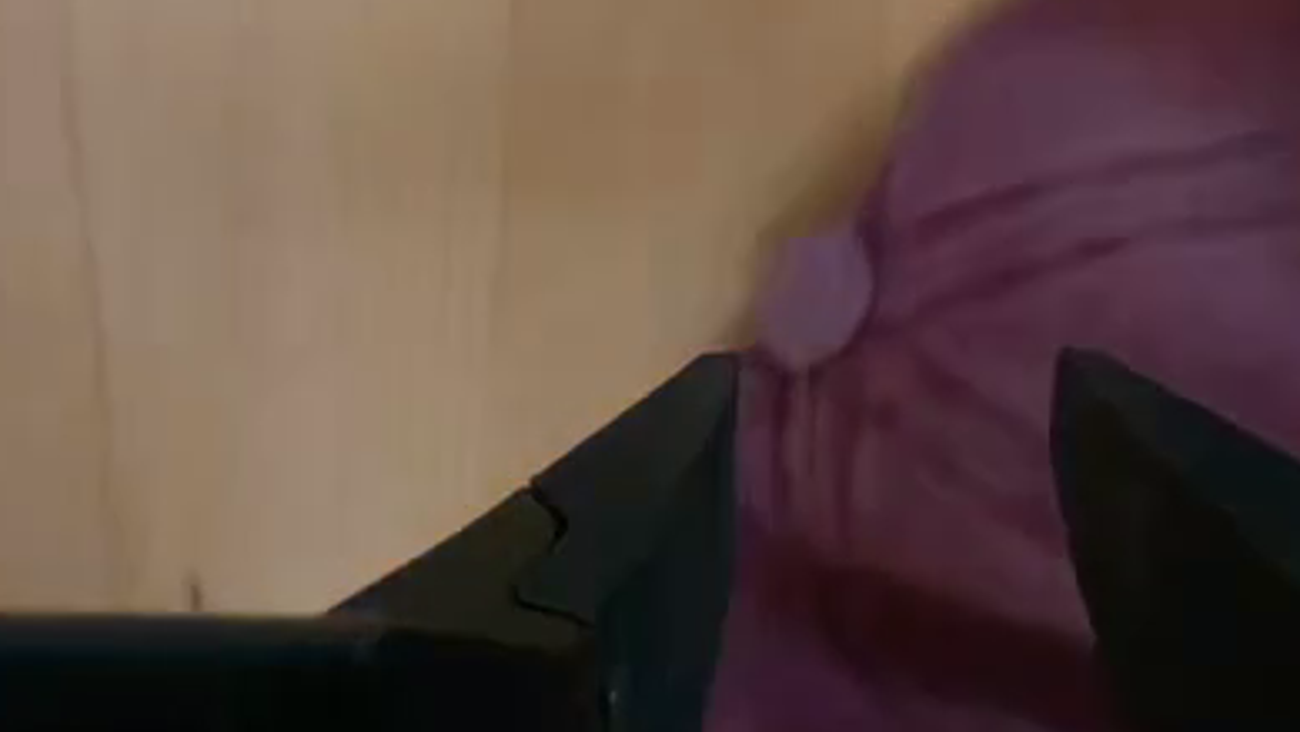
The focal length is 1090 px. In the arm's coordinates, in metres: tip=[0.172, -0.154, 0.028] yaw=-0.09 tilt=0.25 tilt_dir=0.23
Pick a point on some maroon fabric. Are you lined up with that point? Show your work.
Maroon fabric: pixel (1291, 265)
Spot straight below the gripper: (798, 308)
Offset right in the picture ≈ 0.060 m
Offset up in the picture ≈ 0.005 m
Picture right, in the arm's axes = (cos(yaw), sin(yaw)) = (cos(-0.09), sin(-0.09)) = (0.996, -0.090)
Picture up, in the arm's axes = (-sin(yaw), cos(yaw)) = (0.090, 0.996)
Move = offset right * picture right + offset up * picture up = 0.060 * (0.996, -0.090) + 0.005 * (0.090, 0.996) = (0.060, 0.000) m
New position = tip + move = (0.172, -0.154) + (0.060, 0.000) = (0.232, -0.154) m
Distance to move = sqrt(0.060^2 + 0.000^2) = 0.060 m
Lined up (within 0.02 m)? 0.060 >= 0.02, so no
